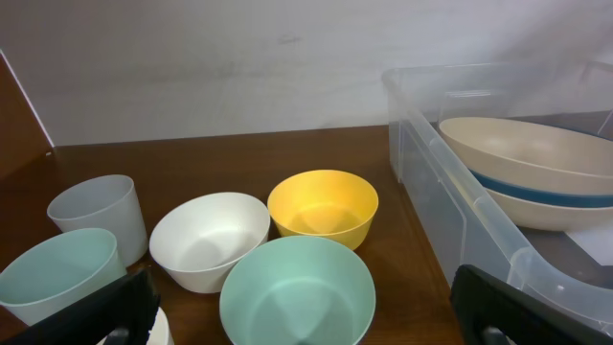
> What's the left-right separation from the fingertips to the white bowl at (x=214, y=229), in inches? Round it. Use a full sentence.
The horizontal offset in the image from the tool tip to the white bowl at (x=214, y=229) is 4 in to the left.
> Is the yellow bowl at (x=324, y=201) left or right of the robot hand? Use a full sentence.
Compared with the jaws, the yellow bowl at (x=324, y=201) is off to the right.
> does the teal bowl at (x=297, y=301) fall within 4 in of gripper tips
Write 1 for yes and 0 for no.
0
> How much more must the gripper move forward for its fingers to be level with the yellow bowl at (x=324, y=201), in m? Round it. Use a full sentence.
The remaining forward travel before the fingers are even with the yellow bowl at (x=324, y=201) is 0.27 m.
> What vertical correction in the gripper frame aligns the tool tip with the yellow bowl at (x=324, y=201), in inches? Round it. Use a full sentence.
The gripper's vertical error to the yellow bowl at (x=324, y=201), expressed in its own frame, is 5 in down.
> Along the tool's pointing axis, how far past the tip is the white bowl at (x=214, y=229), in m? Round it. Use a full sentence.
Only counting the approach direction, the white bowl at (x=214, y=229) is forward of the fingertip plane by 0.23 m.
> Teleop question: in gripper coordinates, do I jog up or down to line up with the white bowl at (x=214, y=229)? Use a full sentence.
In the gripper frame, the vertical direction toward the white bowl at (x=214, y=229) is down.
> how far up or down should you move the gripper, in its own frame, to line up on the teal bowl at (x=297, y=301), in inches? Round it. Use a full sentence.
The TCP, moving up or down in the tool frame to center on the teal bowl at (x=297, y=301), needs to go 6 in down.
